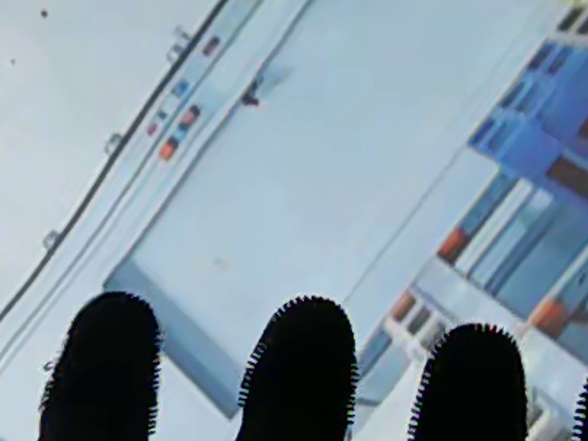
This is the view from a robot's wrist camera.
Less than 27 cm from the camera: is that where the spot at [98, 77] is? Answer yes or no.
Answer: no
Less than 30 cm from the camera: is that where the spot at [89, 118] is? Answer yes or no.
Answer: no
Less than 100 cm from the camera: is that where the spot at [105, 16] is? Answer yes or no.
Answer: yes
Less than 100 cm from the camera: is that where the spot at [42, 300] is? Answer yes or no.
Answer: yes
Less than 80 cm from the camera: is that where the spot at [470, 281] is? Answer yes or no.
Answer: yes
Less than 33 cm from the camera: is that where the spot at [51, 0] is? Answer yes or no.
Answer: no
